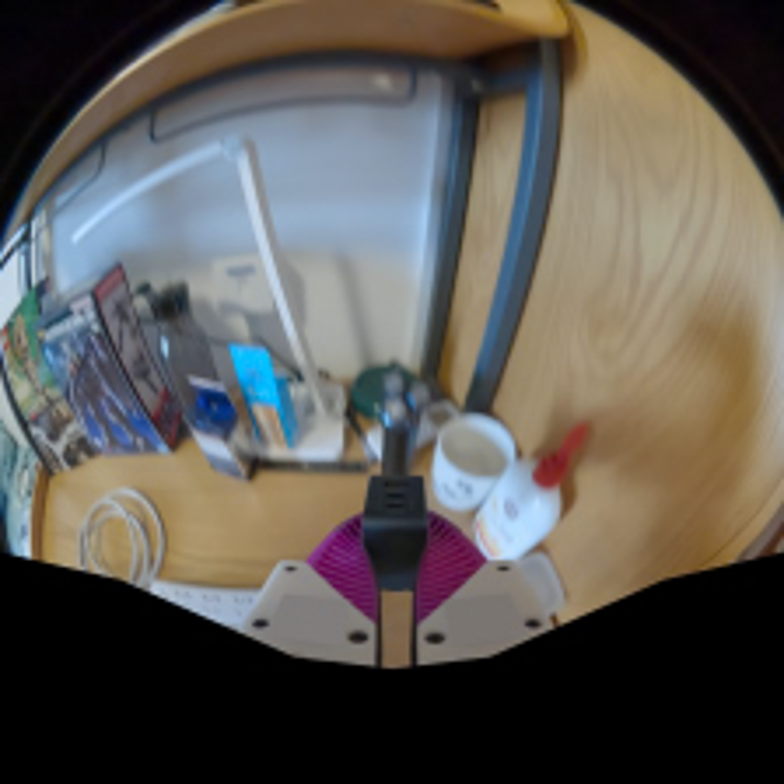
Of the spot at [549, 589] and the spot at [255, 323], the spot at [255, 323] is higher.
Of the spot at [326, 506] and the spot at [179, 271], the spot at [179, 271] is higher.
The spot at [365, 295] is 5.8 inches above the table.
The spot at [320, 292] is 6.3 inches above the table.
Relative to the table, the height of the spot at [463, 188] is 13.6 inches.
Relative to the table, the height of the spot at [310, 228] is 10.6 inches.
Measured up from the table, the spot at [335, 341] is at 2.5 inches.
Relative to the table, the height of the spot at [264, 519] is 0.0 inches.
